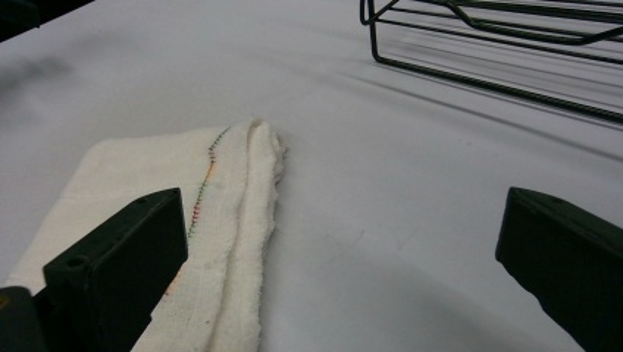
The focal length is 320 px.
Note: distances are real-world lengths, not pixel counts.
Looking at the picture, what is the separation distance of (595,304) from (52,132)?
358mm

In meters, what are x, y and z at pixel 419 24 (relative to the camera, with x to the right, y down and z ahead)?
(0.093, -0.130, 0.271)

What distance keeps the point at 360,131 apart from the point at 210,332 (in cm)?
13.7

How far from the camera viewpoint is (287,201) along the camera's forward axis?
176 millimetres

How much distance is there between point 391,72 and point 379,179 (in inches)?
4.01

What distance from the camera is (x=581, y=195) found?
14.4cm

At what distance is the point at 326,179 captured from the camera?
0.592ft

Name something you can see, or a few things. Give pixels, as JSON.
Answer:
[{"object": "black wire rack", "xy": [498, 44]}]

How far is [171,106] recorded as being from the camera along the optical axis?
265 millimetres

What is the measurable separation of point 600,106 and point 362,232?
0.500 ft

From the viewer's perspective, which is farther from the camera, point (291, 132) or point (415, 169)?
point (291, 132)

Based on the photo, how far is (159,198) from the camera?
8.2 cm

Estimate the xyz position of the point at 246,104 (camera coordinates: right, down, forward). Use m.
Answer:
(-0.049, -0.054, 0.244)

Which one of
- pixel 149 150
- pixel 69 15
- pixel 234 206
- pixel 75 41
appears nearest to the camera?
pixel 234 206

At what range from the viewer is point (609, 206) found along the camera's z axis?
5.47 inches

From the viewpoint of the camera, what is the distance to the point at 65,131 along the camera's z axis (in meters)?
0.273

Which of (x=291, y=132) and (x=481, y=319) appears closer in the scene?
(x=481, y=319)

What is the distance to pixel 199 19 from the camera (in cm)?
38.0
